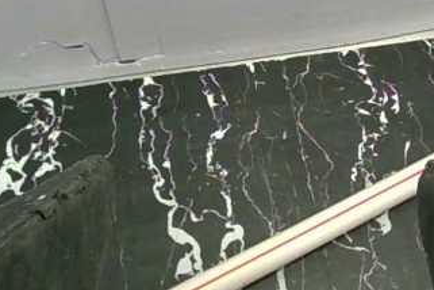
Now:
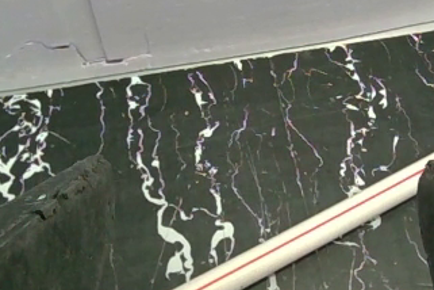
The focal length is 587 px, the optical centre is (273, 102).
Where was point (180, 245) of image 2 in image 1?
[190, 247]
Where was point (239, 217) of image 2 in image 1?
[250, 220]
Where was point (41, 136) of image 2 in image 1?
[53, 135]
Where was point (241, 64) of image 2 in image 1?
[253, 66]
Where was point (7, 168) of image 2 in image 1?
[19, 166]
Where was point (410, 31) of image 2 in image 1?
[423, 37]
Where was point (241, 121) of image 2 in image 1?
[252, 123]
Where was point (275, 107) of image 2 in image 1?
[286, 110]
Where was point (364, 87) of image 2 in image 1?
[376, 92]
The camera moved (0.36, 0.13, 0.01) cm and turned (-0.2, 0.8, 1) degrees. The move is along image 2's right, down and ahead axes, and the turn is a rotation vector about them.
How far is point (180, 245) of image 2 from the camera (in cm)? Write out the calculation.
Same point in image 1: (190, 247)
Lens distortion: small
Corrected for the turn = (190, 247) rotated by (0.2, -0.8, -1) degrees = (184, 247)
Parallax in x = 184 − 180 = 4 px, too small to triangulate
Depth ≈ 49.6 cm
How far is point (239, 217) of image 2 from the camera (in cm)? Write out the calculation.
Same point in image 1: (250, 220)
Lens distortion: small
Corrected for the turn = (250, 220) rotated by (0.2, -0.8, -1) degrees = (244, 218)
Parallax in x = 244 − 239 = 5 px, too small to triangulate
Depth ≈ 51.1 cm
